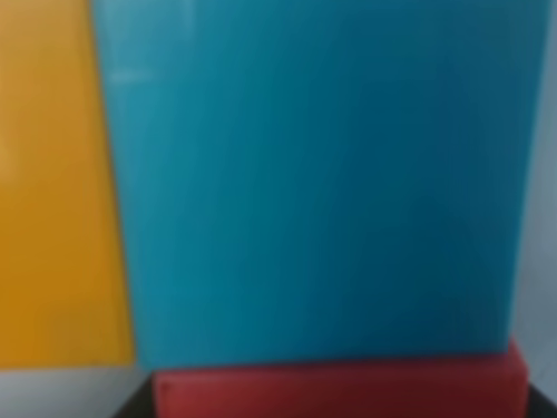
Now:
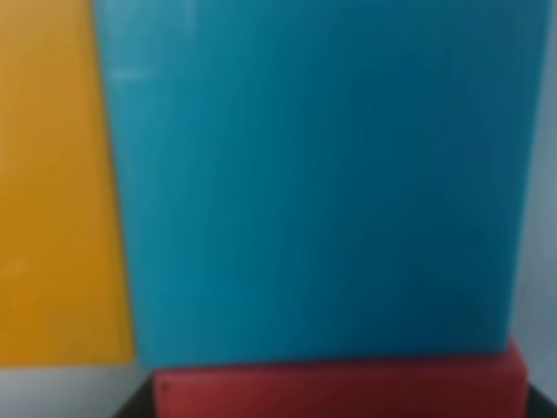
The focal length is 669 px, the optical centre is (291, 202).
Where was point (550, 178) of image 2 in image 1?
[545, 165]
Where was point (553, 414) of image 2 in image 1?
on the gripper
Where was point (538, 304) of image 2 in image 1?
[538, 292]
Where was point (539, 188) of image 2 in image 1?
[534, 175]
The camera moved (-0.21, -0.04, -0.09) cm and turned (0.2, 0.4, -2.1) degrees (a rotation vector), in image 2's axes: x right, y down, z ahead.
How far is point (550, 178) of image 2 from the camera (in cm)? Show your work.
In image 1: (545, 165)
Lens distortion: small
With the camera's turn undone = (545, 165) rotated by (-0.2, -0.4, 2.1) degrees = (541, 177)
Parallax in x = 541 - 550 = -9 px, too small to triangulate
Estimated depth ≈ 12.5 cm
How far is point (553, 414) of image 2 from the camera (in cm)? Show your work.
In image 1: it moves with the camera, so can't triangulate
Estimated depth ≈ 9.5 cm
